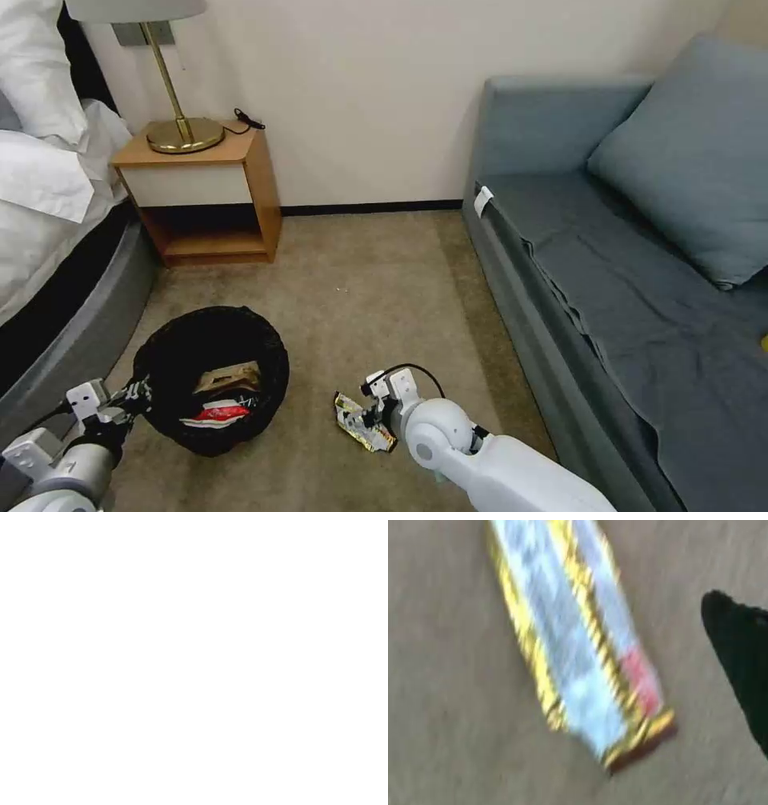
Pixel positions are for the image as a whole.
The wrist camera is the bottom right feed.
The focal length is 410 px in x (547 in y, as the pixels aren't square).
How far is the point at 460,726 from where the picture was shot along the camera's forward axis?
0.28 meters

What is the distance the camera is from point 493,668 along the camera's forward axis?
0.28 meters

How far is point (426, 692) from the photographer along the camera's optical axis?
27.7 cm

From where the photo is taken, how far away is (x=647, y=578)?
0.951 ft

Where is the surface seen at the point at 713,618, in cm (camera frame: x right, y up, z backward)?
(3.7, 1.0, -12.2)

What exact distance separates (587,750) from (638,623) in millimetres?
73

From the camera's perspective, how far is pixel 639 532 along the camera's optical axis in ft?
0.96

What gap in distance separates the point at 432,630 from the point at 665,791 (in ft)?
0.58

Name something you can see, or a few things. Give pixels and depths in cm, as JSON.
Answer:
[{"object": "wrapper", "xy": [571, 632], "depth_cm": 26.4}]

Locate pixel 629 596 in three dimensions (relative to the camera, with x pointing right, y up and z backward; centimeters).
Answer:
(3.5, 3.4, -28.8)

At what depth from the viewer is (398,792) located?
270 millimetres

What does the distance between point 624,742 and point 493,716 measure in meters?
0.09

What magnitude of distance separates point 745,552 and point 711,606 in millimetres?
190

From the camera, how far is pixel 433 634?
28.0 cm

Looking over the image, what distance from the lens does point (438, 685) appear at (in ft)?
0.91
